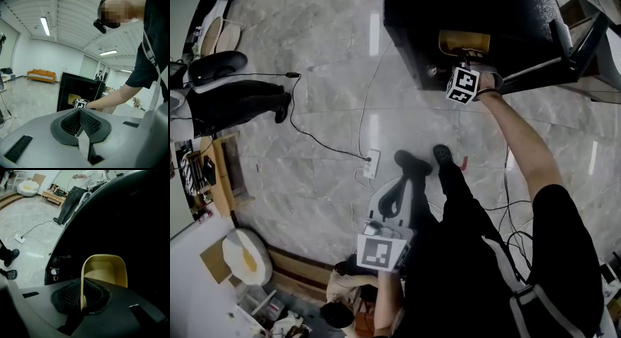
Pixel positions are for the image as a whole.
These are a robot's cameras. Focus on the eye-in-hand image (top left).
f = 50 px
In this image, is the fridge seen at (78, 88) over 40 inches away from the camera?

no

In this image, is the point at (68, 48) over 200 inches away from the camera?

no

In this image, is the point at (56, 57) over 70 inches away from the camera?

yes

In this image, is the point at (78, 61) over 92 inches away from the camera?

yes

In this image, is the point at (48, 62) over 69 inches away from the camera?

yes

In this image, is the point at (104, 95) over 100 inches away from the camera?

no

